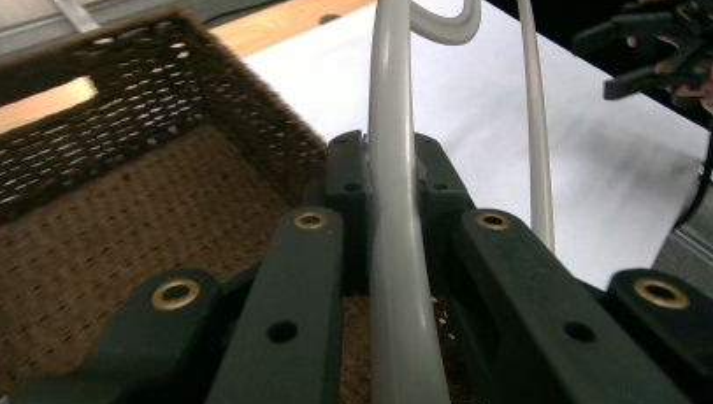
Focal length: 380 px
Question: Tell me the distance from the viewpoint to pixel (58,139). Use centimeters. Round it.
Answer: I'd estimate 31cm.

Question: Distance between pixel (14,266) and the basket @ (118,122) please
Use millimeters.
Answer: Just about 141mm.

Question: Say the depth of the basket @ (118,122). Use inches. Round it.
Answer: About 14in from the camera.

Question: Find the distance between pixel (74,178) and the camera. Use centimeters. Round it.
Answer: It's about 34cm away.

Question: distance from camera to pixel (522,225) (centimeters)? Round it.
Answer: The camera is 8cm from pixel (522,225).

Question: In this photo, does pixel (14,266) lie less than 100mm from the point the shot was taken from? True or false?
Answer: false

